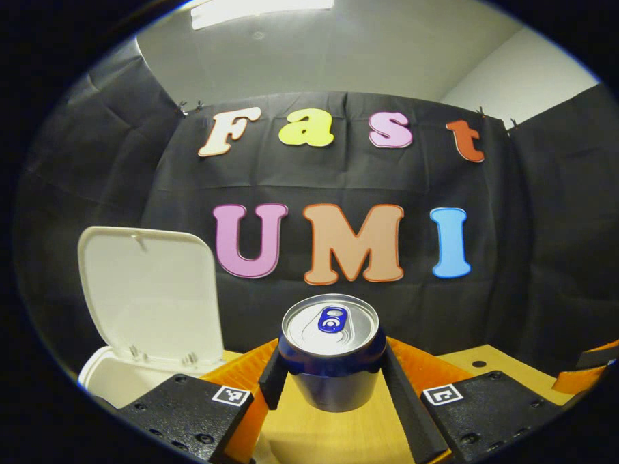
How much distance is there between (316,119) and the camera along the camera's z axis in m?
0.766

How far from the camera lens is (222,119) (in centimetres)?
80.8

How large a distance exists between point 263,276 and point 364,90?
5.455 feet

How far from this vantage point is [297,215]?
0.719 m

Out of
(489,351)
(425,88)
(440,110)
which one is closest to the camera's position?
(489,351)

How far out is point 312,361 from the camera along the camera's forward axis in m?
0.095

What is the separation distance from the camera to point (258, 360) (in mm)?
106

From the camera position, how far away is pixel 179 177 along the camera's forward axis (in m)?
0.781

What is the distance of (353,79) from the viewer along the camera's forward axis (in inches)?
48.11

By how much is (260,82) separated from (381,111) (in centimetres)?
111.7

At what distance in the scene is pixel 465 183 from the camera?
628 millimetres

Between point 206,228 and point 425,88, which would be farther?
point 425,88

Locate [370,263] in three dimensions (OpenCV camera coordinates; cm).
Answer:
(19.2, 11.5, 66.0)

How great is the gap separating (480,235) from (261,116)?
101.7 centimetres

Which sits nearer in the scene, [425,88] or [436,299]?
[436,299]

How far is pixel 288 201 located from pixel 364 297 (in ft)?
1.451

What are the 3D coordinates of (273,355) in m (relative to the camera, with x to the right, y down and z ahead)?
(-0.025, 0.085, 0.111)

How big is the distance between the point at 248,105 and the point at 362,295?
3.361ft

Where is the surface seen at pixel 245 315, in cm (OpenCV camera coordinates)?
(-23.7, 33.4, 69.6)

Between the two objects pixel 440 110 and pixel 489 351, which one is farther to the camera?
pixel 440 110

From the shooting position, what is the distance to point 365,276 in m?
0.658

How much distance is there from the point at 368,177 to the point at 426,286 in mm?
464

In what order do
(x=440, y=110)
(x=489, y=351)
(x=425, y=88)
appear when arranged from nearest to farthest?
1. (x=489, y=351)
2. (x=440, y=110)
3. (x=425, y=88)
